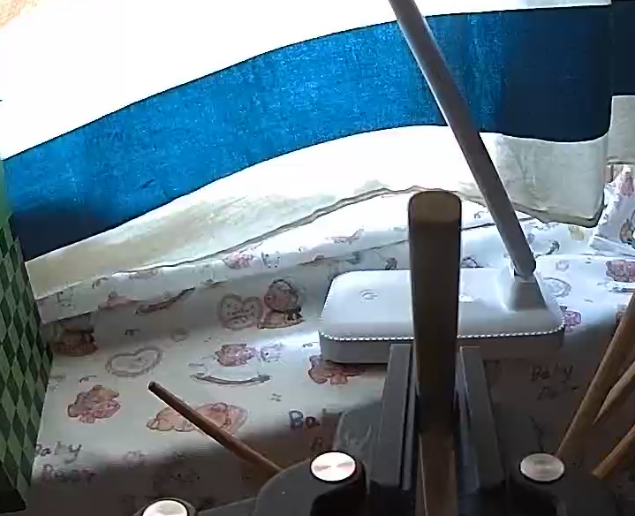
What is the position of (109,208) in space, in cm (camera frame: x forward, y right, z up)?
(31.0, -12.7, 2.8)

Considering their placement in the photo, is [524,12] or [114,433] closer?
[524,12]

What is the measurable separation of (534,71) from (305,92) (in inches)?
5.50

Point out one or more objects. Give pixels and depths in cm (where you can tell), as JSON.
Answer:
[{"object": "wooden chopstick", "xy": [434, 304]}, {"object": "striped curtain", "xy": [253, 30], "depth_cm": 29.0}]

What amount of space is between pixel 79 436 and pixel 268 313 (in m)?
0.145

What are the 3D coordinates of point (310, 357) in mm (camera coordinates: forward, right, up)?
(294, -5, -54)

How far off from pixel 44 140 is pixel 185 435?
19.1cm

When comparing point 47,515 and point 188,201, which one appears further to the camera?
point 188,201

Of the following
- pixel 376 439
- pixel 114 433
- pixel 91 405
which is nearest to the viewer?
pixel 376 439

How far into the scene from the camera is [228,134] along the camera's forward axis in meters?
0.311

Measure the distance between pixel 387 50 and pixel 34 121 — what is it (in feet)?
0.709

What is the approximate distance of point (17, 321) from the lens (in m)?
0.253

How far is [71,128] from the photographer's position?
0.976ft

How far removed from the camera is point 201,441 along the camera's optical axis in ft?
0.778

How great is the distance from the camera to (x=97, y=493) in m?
0.223

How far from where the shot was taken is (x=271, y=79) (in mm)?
309

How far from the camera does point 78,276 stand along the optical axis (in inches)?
12.26

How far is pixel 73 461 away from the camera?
223 millimetres
